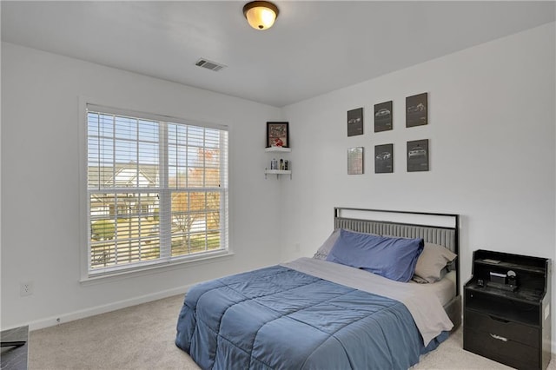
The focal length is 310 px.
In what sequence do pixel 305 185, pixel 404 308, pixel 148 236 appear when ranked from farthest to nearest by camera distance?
pixel 305 185 > pixel 148 236 > pixel 404 308

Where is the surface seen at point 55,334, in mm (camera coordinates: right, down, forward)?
(-1937, 1303, 2717)

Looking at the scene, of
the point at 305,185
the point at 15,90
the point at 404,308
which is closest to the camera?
the point at 404,308

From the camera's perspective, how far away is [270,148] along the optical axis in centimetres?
448

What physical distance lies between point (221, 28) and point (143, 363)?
260 cm

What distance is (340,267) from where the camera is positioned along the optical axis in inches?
119

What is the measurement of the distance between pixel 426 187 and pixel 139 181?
120 inches

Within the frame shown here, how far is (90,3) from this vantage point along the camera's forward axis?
2.12 meters

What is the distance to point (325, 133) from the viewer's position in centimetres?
414

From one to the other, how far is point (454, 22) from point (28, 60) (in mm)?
3600

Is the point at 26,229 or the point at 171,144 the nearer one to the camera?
the point at 26,229

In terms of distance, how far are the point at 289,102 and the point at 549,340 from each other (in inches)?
146

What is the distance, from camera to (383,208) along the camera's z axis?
3514 mm

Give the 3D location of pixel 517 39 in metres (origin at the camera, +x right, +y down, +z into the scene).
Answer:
(1.97, -1.20, 2.57)

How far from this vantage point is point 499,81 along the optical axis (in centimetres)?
267

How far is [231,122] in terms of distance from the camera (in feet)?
13.9

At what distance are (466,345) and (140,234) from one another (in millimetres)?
3263

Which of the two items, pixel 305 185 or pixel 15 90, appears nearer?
pixel 15 90

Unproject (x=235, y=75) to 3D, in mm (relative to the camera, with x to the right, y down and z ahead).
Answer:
(-462, -1206, 3430)

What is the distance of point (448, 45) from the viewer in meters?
2.76

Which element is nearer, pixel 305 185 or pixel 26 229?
pixel 26 229

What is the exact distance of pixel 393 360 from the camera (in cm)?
191

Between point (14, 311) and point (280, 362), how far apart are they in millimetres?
2557
